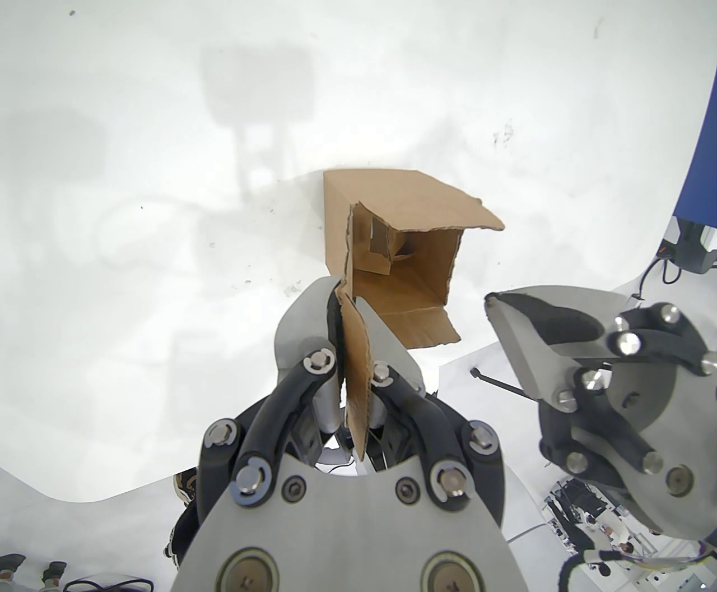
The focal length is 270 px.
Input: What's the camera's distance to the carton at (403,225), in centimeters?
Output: 12.2
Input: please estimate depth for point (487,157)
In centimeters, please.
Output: 25.0
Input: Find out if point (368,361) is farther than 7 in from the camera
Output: No
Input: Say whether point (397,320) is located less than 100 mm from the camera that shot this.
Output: No
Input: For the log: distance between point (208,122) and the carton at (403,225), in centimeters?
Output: 15.0
